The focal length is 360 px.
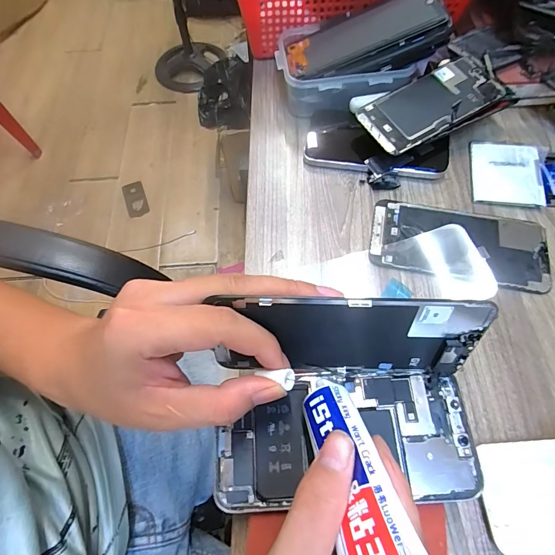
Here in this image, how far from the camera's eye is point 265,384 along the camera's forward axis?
0.194m

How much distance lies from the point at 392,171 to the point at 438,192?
0.164ft

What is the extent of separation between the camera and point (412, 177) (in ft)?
1.202

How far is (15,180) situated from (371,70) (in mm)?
1533

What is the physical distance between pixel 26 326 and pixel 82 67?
184.8 cm

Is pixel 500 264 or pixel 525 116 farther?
pixel 525 116

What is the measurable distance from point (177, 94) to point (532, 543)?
1.709 meters

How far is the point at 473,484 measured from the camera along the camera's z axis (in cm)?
21.2

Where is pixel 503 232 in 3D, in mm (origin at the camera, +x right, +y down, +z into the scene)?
(212, -42, 337)

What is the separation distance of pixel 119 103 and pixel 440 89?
1567mm

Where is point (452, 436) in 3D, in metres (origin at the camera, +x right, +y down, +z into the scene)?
(0.110, 0.100, 0.226)

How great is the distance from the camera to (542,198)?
0.345 metres

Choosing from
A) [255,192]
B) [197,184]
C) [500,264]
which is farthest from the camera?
[197,184]

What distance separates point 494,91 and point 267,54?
263 millimetres

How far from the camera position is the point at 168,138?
1.463 metres

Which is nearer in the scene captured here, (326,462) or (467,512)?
(326,462)

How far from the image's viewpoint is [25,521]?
9.80 inches

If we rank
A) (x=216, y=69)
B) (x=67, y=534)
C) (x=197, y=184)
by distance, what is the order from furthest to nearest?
(x=197, y=184) → (x=216, y=69) → (x=67, y=534)

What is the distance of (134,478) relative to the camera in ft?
1.232

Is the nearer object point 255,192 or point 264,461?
point 264,461

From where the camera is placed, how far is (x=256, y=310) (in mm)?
196

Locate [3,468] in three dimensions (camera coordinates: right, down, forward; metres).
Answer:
(-0.185, 0.129, 0.243)

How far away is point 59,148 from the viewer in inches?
58.40
